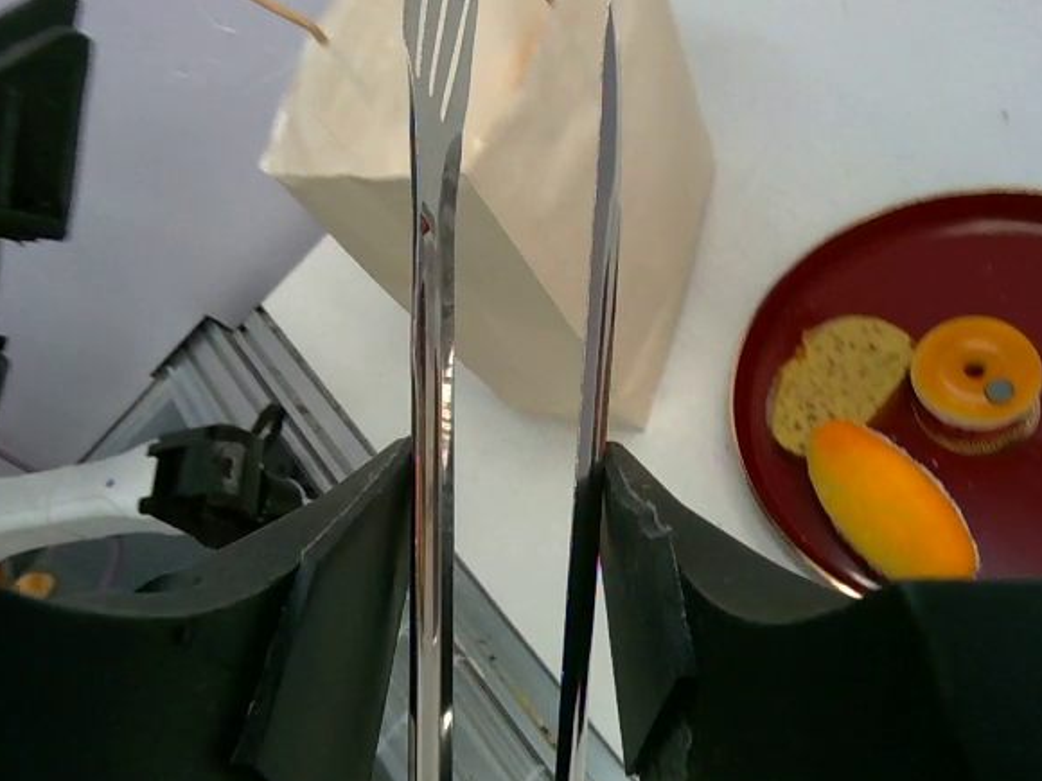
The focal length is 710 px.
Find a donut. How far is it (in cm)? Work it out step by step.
Pixel: (978, 370)
Endpoints: (976, 316), (976, 453)
Size in the image = 453 − 316 = 137 px
True size ≈ 8.5 cm
Distance = focal length × true size / size in the image = 710 × 8.5 / 137 = 44.1 cm
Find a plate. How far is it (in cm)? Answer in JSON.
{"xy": [1017, 257], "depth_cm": 47.3}
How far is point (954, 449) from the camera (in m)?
0.441
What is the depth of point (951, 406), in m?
0.425
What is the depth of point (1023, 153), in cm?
50.4
